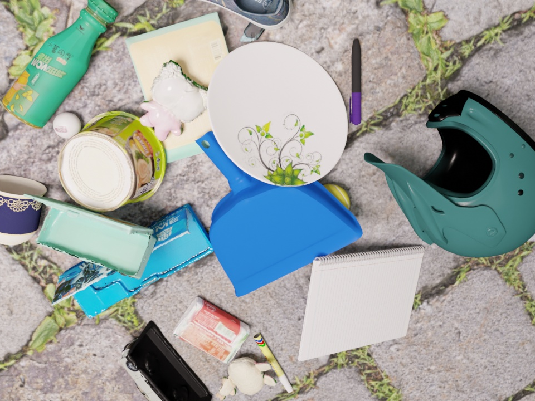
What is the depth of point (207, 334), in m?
0.88
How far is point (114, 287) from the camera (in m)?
0.76
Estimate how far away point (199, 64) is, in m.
0.76
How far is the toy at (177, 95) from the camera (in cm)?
74.3
